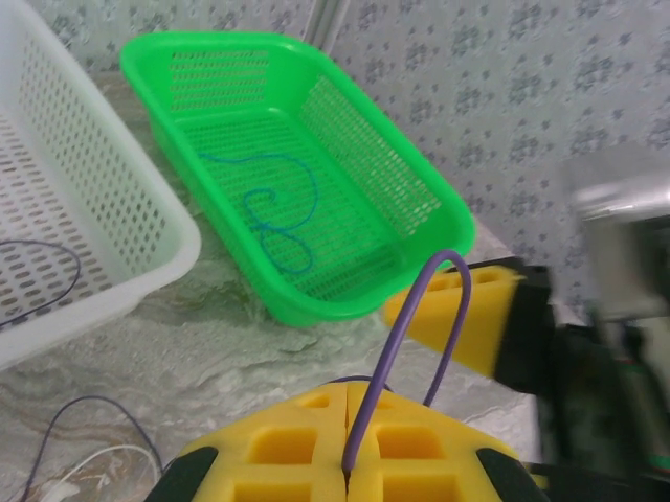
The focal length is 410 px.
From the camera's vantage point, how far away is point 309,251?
18.07 inches

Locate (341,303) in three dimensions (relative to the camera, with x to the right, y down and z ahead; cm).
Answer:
(0.1, 4.1, 32.4)

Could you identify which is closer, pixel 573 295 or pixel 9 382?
pixel 9 382

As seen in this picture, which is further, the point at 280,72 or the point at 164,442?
the point at 280,72

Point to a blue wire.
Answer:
[266, 227]

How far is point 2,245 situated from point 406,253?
400mm

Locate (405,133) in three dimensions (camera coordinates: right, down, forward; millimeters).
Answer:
(118, -214, 741)

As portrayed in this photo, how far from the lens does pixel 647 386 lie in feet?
0.425

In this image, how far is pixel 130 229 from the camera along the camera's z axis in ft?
1.124

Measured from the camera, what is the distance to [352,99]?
1.711ft

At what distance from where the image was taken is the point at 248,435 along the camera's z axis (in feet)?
0.222

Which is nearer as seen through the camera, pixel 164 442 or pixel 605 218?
pixel 605 218

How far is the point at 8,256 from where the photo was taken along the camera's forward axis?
0.333 meters

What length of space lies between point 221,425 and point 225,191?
250mm

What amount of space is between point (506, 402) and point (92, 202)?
1.519 ft

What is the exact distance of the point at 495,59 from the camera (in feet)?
1.947

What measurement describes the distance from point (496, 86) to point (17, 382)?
0.657 meters

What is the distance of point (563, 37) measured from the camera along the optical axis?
1.735 feet
